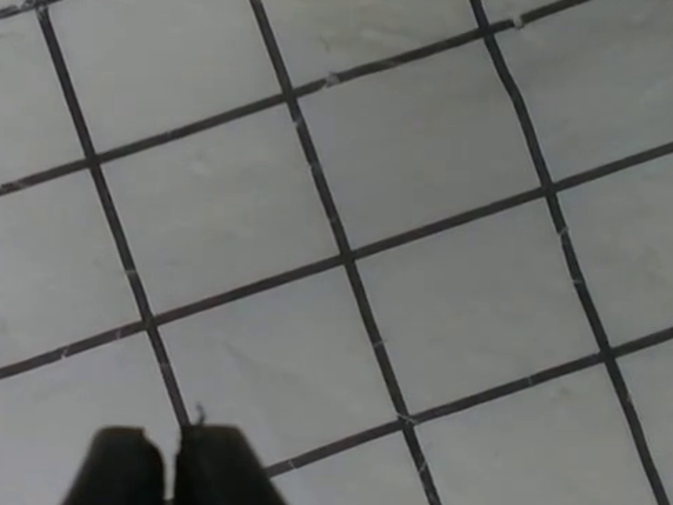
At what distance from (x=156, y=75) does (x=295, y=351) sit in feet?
0.23

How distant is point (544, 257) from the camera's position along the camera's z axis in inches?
11.52

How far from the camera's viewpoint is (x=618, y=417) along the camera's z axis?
0.964 ft

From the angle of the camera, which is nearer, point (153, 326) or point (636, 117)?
point (153, 326)

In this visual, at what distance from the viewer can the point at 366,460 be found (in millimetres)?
284

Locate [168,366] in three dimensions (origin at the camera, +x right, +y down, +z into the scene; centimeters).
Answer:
(-3.7, 2.6, 27.8)

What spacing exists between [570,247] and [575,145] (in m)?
0.02

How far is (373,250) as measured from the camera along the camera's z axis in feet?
0.94

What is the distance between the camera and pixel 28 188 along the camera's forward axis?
0.28m

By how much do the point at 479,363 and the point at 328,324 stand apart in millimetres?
35

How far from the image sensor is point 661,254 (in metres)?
0.30

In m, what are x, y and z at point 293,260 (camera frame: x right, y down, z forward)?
(-0.010, 0.002, 0.284)

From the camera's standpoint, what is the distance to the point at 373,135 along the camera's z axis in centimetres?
28.8

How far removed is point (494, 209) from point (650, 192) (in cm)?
3.5

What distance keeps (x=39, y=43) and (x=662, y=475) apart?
17.0cm

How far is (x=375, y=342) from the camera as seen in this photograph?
0.937 ft

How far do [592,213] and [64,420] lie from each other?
0.13 meters

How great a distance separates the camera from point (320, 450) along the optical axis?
11.12 inches

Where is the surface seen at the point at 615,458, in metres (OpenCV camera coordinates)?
(0.061, 0.046, 0.293)
